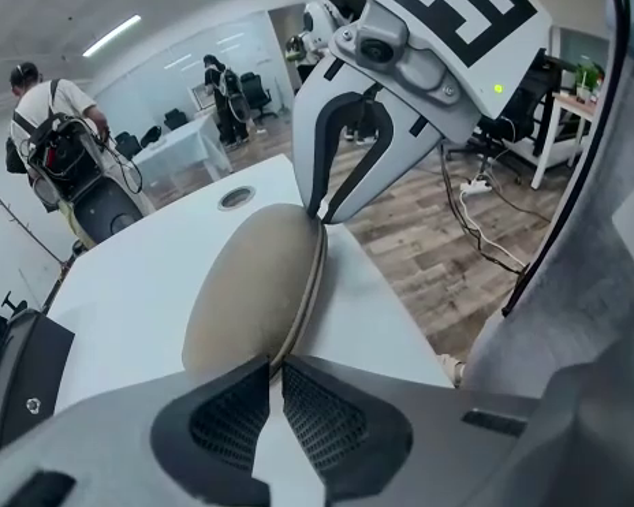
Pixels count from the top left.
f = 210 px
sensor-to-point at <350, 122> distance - 14 cm
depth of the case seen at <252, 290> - 11 cm
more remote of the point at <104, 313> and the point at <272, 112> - The point at <272, 112>
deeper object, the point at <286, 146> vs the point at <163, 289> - The point at <286, 146>
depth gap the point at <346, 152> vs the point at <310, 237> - 184 cm
